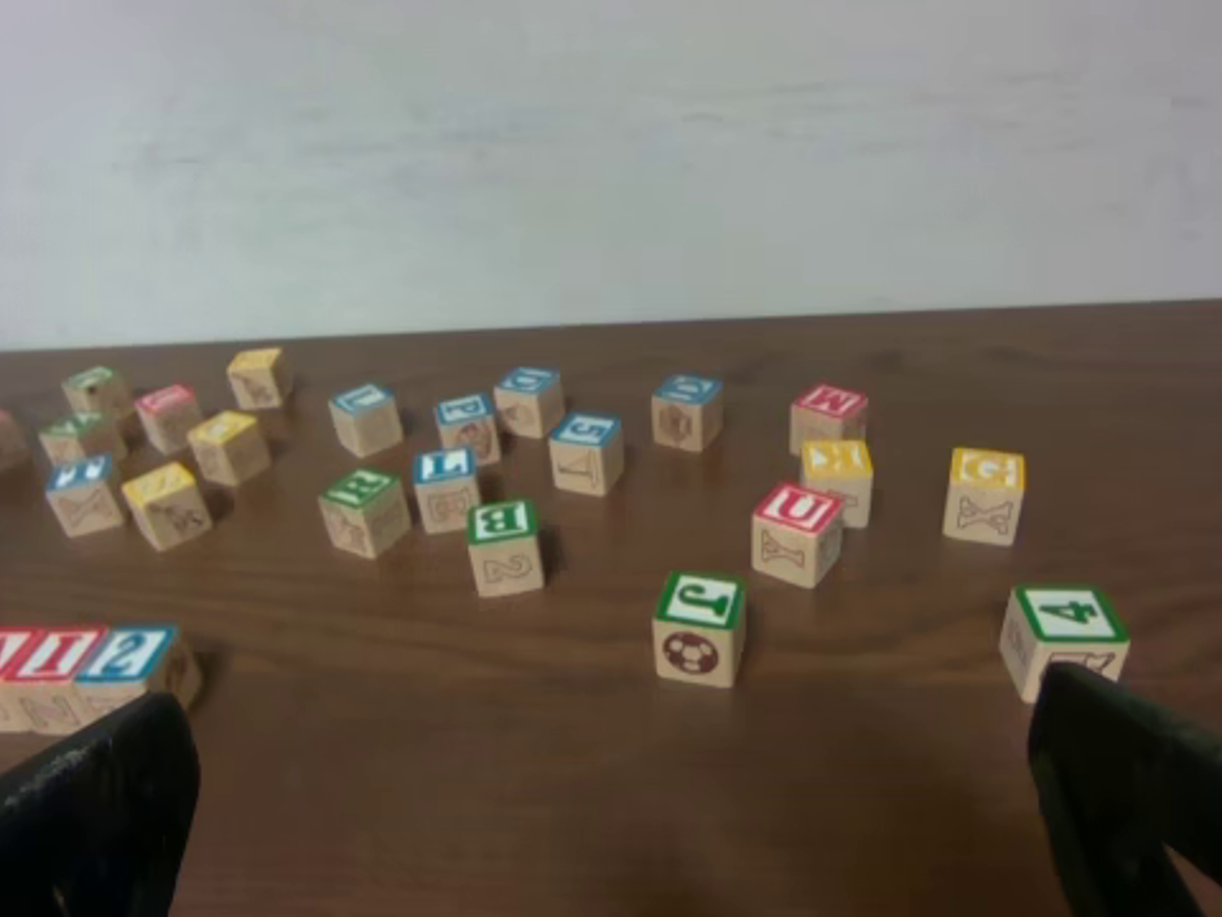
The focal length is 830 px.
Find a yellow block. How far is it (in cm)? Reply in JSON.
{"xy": [983, 469], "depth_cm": 36.9}
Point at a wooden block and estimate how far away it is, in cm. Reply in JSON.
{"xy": [795, 513], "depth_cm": 35.4}
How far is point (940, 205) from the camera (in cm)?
55.5
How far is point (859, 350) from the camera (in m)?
0.551
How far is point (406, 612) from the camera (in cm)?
37.0
